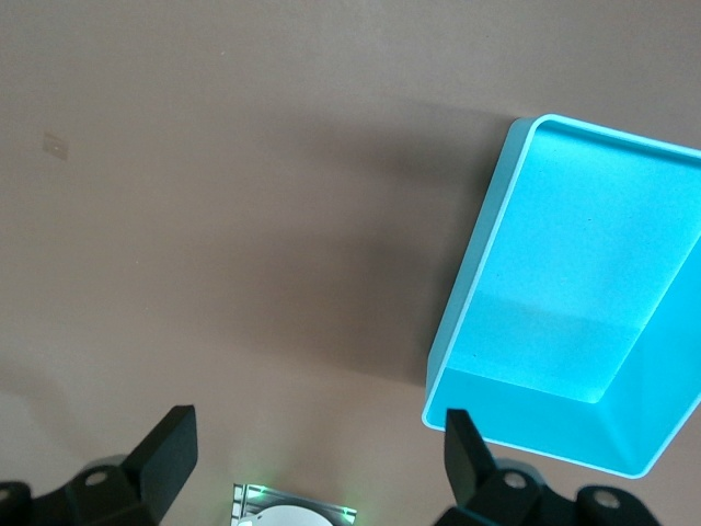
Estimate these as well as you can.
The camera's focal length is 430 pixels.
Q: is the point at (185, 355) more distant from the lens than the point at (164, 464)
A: yep
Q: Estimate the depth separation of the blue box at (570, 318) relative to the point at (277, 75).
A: 6.6 cm
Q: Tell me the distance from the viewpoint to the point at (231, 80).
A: 42.7 cm
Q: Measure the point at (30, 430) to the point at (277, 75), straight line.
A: 67.5 cm
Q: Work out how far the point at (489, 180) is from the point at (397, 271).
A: 14.0 cm
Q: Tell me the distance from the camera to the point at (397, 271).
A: 48.9 cm
